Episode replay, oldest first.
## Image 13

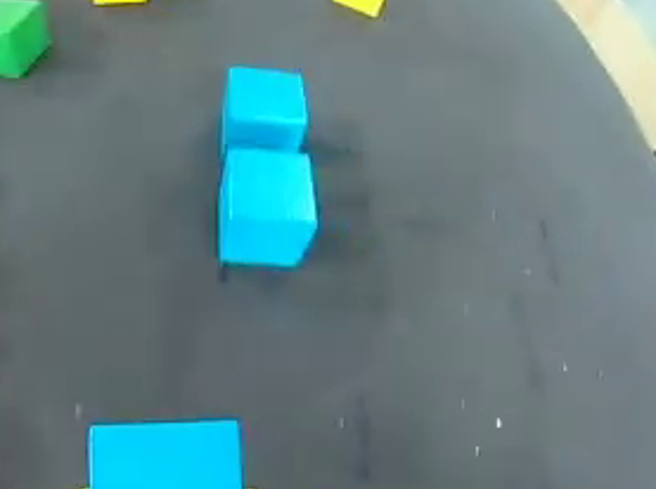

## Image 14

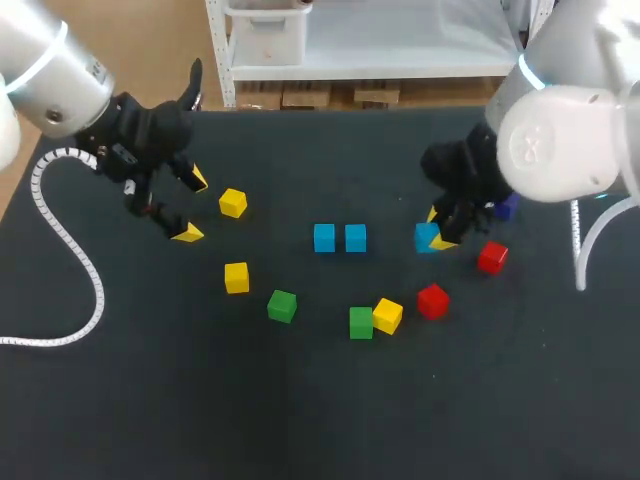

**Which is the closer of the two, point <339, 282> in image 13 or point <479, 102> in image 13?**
point <339, 282> in image 13

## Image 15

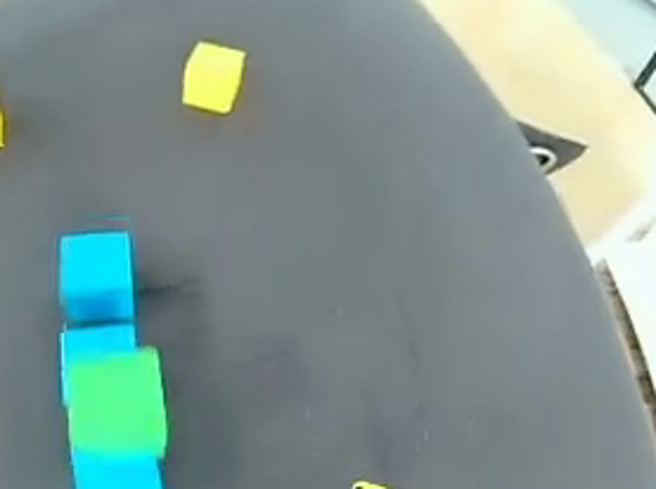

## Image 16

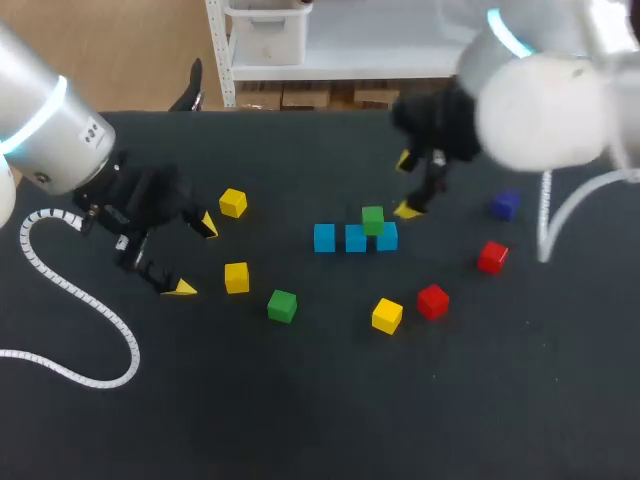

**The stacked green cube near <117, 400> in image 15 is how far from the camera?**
0.14 metres

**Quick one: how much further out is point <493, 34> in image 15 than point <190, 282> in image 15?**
2.13 metres

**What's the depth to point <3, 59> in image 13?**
0.19 metres

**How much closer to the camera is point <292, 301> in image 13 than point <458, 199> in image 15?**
0.14 metres

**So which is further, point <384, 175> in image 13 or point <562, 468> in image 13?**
point <384, 175> in image 13

